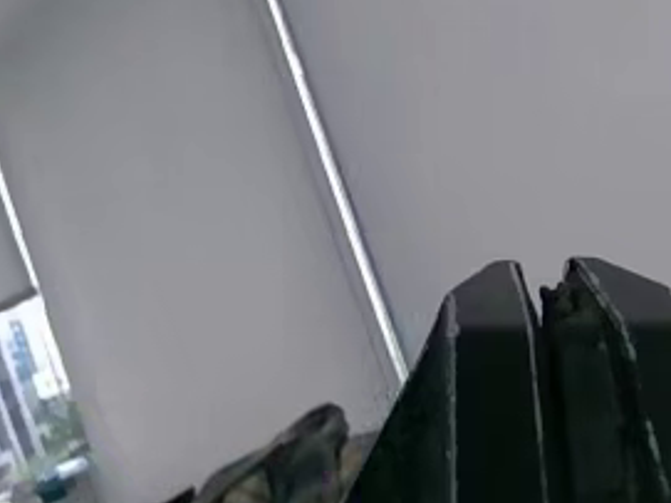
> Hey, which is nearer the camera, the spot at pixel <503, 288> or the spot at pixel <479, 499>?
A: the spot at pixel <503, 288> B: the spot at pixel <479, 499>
B: the spot at pixel <479, 499>
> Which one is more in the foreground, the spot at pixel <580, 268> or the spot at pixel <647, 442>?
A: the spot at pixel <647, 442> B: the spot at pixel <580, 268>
A: the spot at pixel <647, 442>
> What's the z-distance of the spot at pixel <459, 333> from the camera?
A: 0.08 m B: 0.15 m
A: 0.08 m
